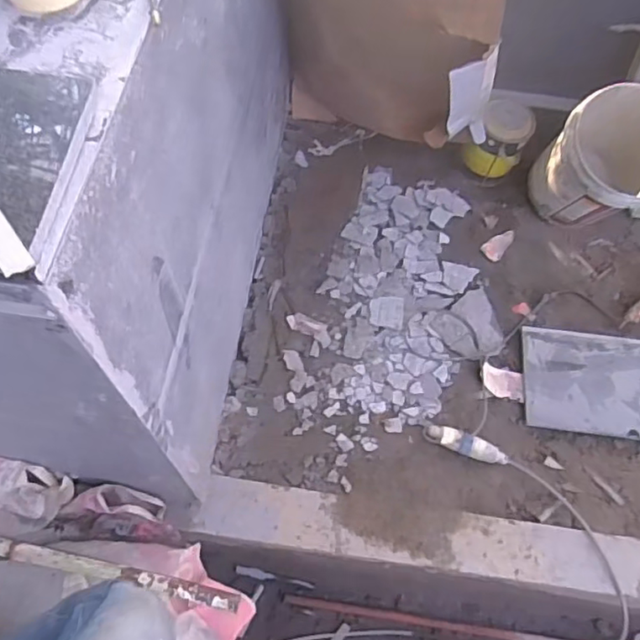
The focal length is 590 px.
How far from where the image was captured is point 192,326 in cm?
100.7

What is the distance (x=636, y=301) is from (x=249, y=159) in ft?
3.418

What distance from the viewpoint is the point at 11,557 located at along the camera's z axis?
105.8 cm

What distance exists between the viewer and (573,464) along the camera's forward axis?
4.505 ft

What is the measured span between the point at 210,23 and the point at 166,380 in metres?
0.519

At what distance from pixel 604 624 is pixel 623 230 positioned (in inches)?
39.22

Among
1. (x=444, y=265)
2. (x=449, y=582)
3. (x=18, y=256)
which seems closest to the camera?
(x=18, y=256)

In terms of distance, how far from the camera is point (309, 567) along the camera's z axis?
1459 mm

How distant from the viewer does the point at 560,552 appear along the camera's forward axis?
126.1 cm

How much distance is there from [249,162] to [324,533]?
83.5 cm

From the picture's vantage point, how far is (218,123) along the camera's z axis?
1002 mm

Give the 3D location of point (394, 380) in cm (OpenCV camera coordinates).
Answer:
(18.2, 14.9, 143.9)

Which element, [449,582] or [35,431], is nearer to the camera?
[35,431]

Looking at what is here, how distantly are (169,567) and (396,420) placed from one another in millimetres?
596

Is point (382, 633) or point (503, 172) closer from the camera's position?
point (382, 633)

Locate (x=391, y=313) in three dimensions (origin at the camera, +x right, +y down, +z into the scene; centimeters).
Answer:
(18.4, -1.6, 150.8)

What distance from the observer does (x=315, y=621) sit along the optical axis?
140.6 centimetres

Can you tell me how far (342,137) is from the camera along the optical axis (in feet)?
5.821

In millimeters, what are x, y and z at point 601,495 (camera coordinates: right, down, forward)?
(645, 401, 1339)

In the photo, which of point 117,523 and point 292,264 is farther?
point 292,264

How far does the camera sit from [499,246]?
5.307ft

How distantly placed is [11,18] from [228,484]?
991 mm

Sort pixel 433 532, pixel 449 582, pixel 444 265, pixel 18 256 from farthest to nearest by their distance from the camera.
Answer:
pixel 444 265 > pixel 449 582 > pixel 433 532 > pixel 18 256
